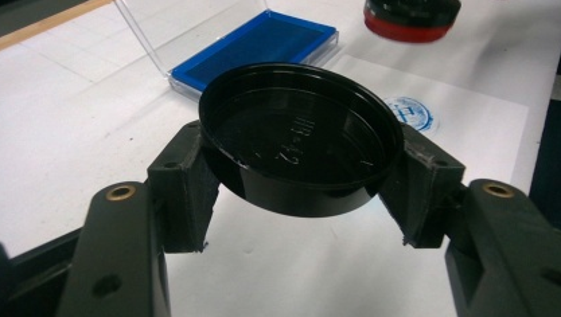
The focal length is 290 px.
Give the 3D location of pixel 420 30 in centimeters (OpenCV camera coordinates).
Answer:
(7.8, -7.2, 16.3)

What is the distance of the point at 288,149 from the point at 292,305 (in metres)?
0.088

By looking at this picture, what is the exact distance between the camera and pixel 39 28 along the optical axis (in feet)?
1.312

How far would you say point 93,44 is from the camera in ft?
1.059

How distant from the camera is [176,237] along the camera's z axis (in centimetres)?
7.3

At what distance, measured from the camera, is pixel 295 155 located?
87mm

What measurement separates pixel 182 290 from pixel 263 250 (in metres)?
0.045

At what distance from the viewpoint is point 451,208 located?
63mm

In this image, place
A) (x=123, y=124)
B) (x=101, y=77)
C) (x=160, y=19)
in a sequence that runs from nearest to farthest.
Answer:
(x=123, y=124)
(x=101, y=77)
(x=160, y=19)

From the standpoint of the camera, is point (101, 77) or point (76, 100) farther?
point (101, 77)

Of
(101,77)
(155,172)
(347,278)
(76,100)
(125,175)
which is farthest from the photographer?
(101,77)

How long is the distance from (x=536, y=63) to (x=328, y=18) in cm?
19.3

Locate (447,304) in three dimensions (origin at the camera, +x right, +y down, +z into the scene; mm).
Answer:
(77, 67, 134)

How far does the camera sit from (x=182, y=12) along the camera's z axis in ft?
1.181

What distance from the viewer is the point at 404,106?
0.725ft

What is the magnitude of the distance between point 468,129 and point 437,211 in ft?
0.559

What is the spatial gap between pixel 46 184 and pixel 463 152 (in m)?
0.280

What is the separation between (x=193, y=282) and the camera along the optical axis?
0.148 meters

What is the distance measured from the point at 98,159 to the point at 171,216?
17.2 centimetres

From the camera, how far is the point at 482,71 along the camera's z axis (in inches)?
9.50

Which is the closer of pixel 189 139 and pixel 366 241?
pixel 189 139

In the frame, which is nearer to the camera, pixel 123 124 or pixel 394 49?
pixel 123 124

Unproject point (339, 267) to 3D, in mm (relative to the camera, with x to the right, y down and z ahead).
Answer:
(30, 56, 148)
